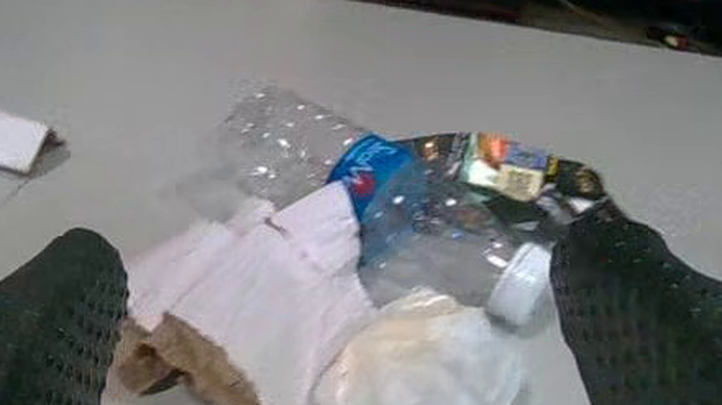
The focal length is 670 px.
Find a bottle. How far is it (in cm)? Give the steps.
Position in the image: (432, 235)
Opposite edges: (223, 123), (536, 313)
Size in pixels = sqrt((536 - 223)**2 + (313 - 123)**2) = 366 px
True size ~ 15.7 cm
Distance from the camera = focal length * true size / size in pixels = 670 * 15.7 / 366 = 28.7 cm
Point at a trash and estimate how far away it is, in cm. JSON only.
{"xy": [424, 386], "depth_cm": 19.3}
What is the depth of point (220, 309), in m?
0.219
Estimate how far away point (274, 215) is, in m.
0.255
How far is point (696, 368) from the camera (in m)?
0.067
